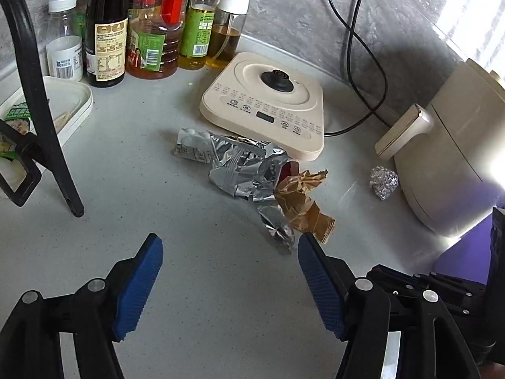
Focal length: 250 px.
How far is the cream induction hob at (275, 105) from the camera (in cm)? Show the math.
Real span ~ 16.9 cm
Edges: (214, 79), (324, 127)
Apparent span = sqrt((324 - 214)**2 + (127 - 79)**2) = 120 px
Depth = focal length * real span / apparent span = 250 * 16.9 / 120 = 35.2 cm
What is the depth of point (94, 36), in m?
0.242
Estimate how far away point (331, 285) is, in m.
0.073
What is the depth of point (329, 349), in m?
0.175
